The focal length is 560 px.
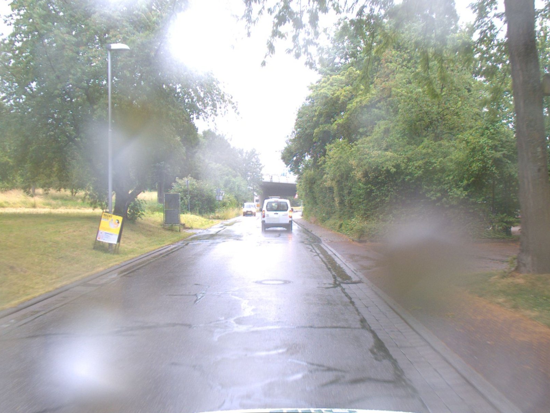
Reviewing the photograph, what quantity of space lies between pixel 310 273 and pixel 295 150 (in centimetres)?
2478

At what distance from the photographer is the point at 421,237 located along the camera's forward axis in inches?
829

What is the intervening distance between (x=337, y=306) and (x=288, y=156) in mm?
33671

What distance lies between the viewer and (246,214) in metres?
77.0

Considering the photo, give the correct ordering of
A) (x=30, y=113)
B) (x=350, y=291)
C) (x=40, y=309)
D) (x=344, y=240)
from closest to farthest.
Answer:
(x=40, y=309)
(x=350, y=291)
(x=344, y=240)
(x=30, y=113)

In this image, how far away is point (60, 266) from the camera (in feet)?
43.5

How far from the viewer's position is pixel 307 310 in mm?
7898

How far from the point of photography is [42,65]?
2089cm

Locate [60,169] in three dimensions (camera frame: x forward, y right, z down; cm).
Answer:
(2489, -956, -155)

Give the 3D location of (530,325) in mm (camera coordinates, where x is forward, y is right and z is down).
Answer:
(6772, 3141, 1387)

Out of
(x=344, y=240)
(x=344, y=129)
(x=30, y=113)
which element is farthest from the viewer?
(x=344, y=129)

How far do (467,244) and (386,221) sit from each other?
3.60 meters

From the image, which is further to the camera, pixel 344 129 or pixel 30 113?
pixel 344 129

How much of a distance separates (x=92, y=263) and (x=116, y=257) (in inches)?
72.5

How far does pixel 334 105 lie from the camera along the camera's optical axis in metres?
32.5

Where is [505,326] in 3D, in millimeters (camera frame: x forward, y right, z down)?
(6704, 2799, 1382)

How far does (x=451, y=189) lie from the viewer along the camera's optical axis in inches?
836

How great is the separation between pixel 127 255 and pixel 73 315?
30.3 feet

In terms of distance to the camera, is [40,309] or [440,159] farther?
[440,159]

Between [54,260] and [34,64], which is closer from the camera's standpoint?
[54,260]

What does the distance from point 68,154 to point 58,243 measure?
33.9 ft

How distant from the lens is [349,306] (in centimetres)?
830

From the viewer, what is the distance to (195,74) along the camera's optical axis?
21.8 meters
